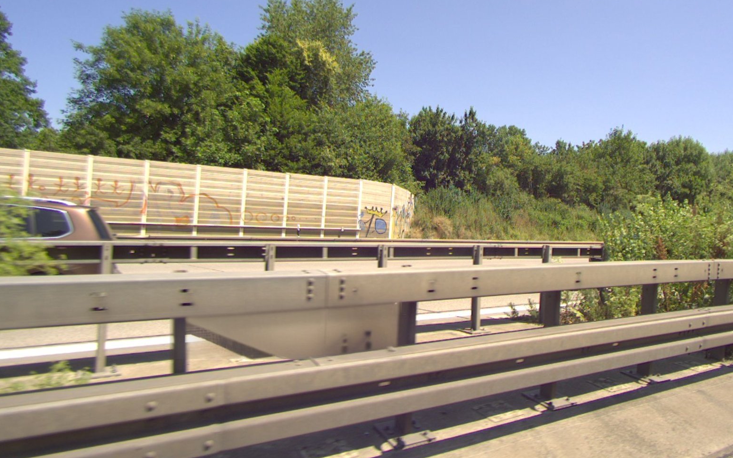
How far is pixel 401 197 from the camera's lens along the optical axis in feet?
94.9

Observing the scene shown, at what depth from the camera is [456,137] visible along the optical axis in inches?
1454

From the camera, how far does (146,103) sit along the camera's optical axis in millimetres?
24608

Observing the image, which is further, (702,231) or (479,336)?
(702,231)

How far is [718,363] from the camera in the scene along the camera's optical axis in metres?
4.63

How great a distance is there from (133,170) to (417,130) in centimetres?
2166

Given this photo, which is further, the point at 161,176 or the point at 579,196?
the point at 579,196

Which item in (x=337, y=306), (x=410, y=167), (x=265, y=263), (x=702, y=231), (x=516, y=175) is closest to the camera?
(x=337, y=306)

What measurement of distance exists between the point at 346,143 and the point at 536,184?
2124cm

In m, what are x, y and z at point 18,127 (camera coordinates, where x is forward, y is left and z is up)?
(36.89, 25.75, 7.28)

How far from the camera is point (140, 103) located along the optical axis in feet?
82.1

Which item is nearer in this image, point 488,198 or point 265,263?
point 265,263

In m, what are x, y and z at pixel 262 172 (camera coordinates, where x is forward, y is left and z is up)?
(22.59, 4.88, 2.60)

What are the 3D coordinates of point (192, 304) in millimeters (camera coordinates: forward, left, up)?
(2177, 781, -326)

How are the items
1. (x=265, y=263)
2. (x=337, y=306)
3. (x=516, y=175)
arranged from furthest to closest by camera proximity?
(x=516, y=175)
(x=265, y=263)
(x=337, y=306)

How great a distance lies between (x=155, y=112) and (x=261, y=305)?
26.0 m

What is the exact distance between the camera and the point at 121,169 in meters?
20.1

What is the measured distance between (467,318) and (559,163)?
3888 centimetres

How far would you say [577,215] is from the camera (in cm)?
3929

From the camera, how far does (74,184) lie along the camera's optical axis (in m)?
19.4

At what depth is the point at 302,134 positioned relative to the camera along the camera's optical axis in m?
27.0

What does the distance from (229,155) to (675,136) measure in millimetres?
52799

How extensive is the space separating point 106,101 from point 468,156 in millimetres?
24332
